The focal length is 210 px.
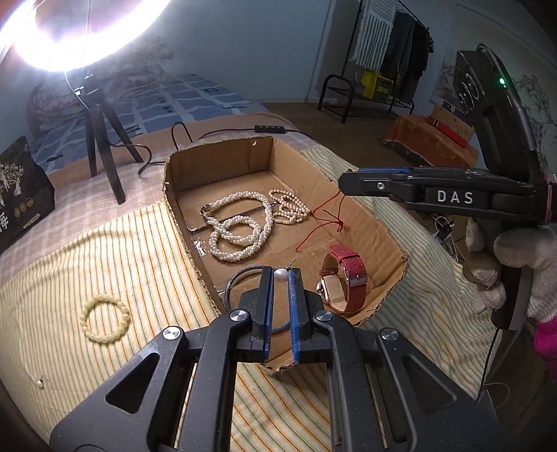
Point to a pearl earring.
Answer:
[280, 275]

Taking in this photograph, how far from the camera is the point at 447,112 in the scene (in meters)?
1.179

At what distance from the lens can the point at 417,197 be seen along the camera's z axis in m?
0.094

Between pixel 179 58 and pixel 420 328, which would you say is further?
pixel 179 58

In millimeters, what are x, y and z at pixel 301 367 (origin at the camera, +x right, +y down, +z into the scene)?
(21, 132, 158)

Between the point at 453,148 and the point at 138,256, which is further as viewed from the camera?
the point at 453,148

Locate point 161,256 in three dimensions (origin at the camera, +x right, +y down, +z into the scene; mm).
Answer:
(-131, 41, 211)

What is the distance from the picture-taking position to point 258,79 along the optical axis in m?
1.521

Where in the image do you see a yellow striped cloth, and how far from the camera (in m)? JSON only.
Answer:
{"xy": [115, 264], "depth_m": 0.188}

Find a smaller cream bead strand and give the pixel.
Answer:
(289, 209)

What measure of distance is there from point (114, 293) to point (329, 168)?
377 mm

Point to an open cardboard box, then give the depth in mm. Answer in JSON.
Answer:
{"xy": [371, 237], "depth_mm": 221}

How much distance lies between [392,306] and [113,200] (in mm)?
409

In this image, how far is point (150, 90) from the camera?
2.480 ft

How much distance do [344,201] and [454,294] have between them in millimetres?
229

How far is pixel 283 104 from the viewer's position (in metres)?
1.775

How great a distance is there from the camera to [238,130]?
453 mm

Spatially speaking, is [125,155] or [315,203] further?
[125,155]

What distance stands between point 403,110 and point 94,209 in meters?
3.497

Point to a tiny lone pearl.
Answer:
(40, 382)

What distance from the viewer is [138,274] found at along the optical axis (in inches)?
7.51

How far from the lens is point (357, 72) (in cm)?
178.7
